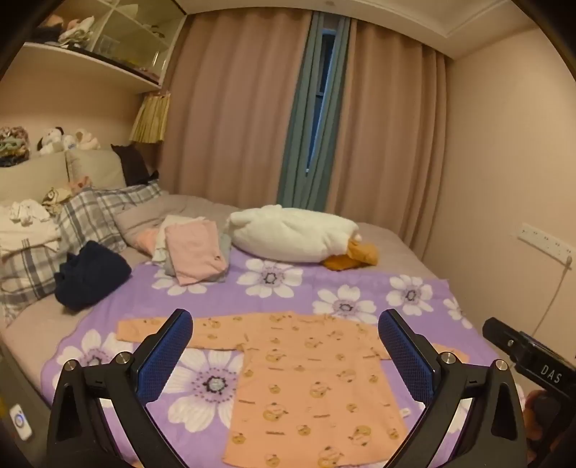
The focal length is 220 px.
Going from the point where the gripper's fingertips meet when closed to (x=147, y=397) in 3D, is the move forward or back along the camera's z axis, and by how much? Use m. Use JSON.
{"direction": "back", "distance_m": 0.075}

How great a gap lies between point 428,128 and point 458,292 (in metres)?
1.19

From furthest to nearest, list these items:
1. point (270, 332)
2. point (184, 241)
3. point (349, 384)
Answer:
1. point (184, 241)
2. point (270, 332)
3. point (349, 384)

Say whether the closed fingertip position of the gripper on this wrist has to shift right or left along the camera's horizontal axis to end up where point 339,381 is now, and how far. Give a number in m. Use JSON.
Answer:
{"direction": "right", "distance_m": 0.112}

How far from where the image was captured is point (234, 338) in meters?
0.50

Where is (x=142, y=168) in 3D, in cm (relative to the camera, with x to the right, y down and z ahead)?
(-102.8, -54.0, 125.0)

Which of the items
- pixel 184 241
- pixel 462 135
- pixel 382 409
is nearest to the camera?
pixel 382 409

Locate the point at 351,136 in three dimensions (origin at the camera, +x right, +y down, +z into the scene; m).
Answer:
(0.434, -0.743, 1.350)

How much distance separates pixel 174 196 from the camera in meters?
1.39

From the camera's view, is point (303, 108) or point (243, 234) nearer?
point (243, 234)

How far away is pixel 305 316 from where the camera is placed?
0.63 m

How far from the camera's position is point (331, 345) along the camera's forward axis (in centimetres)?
52.5

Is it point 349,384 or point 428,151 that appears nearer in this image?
point 349,384

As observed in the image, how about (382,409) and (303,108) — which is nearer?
(382,409)

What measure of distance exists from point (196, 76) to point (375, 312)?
1.91 metres

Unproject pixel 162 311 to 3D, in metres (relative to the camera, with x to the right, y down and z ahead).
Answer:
(-0.354, 0.188, 0.533)

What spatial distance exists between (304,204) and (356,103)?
831 mm

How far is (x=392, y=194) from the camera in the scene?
145.5 cm

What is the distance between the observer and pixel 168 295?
0.61 metres

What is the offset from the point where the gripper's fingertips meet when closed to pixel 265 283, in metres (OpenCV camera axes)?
(-0.081, 0.104, 0.653)

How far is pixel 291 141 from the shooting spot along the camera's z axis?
54.32 inches

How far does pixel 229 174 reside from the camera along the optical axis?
149.8 centimetres

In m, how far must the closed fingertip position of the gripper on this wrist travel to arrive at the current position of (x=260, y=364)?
0.38

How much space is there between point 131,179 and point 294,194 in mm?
1122

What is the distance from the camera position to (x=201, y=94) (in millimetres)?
1281

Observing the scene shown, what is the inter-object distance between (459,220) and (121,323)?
1838 millimetres

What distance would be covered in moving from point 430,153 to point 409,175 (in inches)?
10.46
